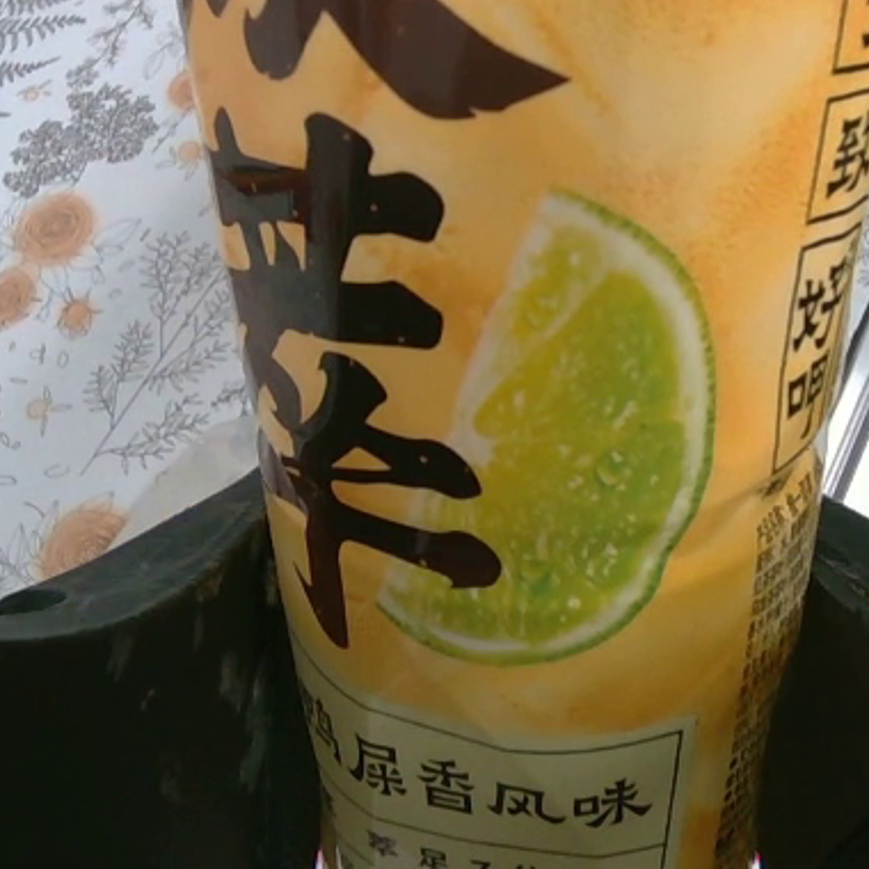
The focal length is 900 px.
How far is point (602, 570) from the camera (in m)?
0.07
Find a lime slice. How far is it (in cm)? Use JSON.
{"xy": [582, 433], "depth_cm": 6.3}
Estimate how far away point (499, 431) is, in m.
0.06
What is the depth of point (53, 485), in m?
0.40
